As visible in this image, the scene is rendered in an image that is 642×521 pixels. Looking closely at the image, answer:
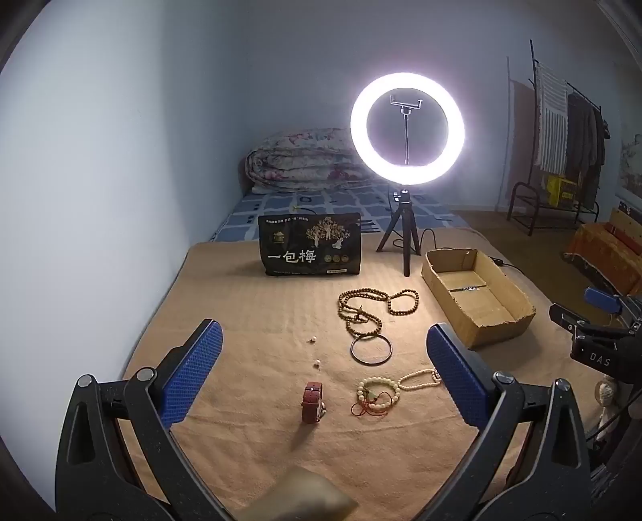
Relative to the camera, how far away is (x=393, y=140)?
1.621 ft

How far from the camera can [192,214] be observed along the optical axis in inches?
27.83

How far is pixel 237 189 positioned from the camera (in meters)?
1.196

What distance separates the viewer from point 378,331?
41.8 cm

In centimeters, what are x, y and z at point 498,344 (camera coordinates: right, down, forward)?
(33.4, 17.4, 35.7)

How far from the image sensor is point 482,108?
148.5 centimetres

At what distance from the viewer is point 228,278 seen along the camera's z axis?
0.583m

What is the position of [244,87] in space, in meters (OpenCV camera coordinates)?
(-0.484, -1.042, 1.246)

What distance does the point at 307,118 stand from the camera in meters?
1.538

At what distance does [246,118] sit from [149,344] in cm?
142.1

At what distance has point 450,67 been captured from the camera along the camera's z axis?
1.329m

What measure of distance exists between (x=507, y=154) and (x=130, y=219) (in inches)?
102.85

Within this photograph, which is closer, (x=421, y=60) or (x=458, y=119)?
(x=458, y=119)

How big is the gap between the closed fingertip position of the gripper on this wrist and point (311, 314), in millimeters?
356

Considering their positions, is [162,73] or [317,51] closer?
[162,73]

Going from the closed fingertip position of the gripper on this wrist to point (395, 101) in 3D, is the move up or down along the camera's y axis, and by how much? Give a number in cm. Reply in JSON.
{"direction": "up", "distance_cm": 36.3}

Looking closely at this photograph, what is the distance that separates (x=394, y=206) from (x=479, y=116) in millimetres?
1446

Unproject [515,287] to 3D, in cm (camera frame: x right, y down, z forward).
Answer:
(41.3, 7.3, 40.5)

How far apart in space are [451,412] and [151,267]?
2.151ft

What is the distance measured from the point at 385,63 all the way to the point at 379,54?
0.079 meters

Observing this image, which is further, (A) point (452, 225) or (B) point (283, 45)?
(B) point (283, 45)

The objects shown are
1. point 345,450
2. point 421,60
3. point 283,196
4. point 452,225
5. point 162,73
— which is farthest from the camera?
point 421,60

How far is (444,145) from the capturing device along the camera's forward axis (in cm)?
47.2

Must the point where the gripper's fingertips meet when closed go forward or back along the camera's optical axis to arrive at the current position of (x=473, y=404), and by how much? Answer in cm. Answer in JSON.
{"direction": "back", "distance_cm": 6.8}

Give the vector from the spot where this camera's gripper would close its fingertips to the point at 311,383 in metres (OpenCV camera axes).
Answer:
(-0.014, 0.141, 0.169)

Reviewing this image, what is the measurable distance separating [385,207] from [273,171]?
23.64 inches

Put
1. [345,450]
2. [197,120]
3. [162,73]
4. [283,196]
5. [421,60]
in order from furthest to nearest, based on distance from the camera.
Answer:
[421,60]
[283,196]
[197,120]
[162,73]
[345,450]
